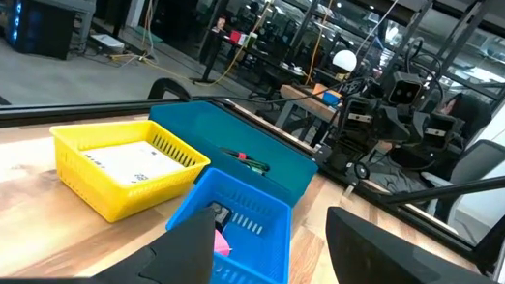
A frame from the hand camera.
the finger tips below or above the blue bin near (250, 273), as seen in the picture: above
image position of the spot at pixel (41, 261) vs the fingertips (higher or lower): lower
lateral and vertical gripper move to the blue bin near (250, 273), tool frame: left: 6 millimetres / down: 116 millimetres
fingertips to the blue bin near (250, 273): 166 millimetres
